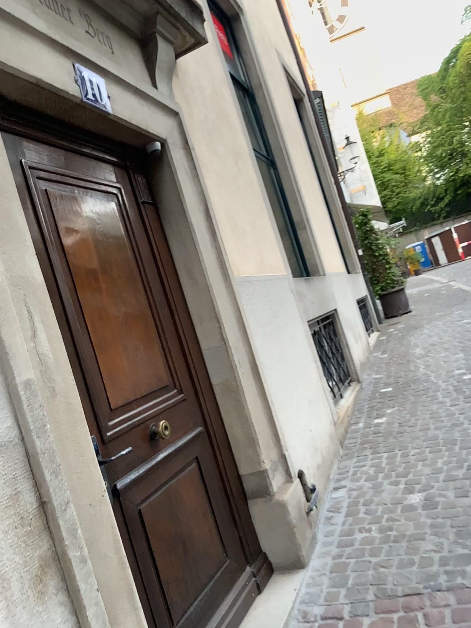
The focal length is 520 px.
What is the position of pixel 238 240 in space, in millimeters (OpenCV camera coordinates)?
(10, -464, 3387)

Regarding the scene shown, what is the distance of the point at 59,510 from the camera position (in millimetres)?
1321

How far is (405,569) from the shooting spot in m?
2.37

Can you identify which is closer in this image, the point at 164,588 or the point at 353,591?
the point at 164,588

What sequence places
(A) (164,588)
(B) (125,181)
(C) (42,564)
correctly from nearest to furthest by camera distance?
(C) (42,564) < (A) (164,588) < (B) (125,181)

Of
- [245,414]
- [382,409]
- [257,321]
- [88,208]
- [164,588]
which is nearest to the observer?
[164,588]

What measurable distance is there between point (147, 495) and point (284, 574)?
0.99 m

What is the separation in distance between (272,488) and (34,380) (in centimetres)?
170

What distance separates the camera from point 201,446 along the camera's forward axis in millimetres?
2514

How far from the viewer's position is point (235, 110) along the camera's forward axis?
14.2 feet

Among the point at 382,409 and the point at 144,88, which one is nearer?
the point at 144,88

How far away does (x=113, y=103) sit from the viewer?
91.7 inches

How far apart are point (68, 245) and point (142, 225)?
618 millimetres

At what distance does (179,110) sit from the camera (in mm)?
2982

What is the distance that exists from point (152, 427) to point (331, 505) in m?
1.52

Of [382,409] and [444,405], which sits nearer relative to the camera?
[444,405]

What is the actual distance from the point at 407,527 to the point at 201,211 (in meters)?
1.98

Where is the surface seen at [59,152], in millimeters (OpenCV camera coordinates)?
(-726, -655, 2145)

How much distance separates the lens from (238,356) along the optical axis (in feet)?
9.14

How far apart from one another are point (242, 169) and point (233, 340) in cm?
170

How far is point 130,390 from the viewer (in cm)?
215

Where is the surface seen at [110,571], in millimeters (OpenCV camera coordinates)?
(-353, 727, 1470)

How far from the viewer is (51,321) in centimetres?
157
